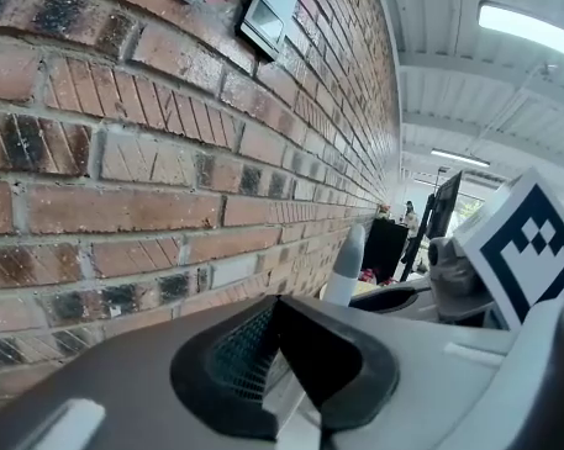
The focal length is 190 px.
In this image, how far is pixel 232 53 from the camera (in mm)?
192

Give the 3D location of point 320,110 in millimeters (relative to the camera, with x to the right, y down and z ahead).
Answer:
(100, -291, 419)

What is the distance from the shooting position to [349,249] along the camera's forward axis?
0.435 feet

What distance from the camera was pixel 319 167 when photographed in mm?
506

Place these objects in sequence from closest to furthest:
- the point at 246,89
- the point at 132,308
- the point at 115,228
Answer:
the point at 115,228, the point at 132,308, the point at 246,89

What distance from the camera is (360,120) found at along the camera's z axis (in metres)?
0.706

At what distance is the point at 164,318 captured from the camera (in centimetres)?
25.3

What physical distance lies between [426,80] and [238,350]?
3.422 meters

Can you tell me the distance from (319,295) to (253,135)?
82.8 cm

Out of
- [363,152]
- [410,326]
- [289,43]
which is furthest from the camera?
[363,152]

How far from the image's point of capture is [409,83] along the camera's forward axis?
2016 mm

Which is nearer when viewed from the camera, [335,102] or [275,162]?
[275,162]

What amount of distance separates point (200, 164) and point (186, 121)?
5.9 centimetres

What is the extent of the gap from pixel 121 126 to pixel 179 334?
0.650ft

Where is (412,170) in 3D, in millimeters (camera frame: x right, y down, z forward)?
(2812, -1115, 3443)

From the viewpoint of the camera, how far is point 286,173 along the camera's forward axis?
39.2 centimetres

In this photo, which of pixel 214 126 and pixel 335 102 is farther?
pixel 335 102

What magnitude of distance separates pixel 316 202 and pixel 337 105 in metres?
0.311

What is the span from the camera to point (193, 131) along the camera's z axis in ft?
0.654

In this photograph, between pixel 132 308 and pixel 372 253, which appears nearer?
pixel 132 308

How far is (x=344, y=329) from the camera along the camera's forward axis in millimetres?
72

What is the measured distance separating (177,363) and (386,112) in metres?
1.701

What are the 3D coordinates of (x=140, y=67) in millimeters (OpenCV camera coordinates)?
(-144, -159, 121)
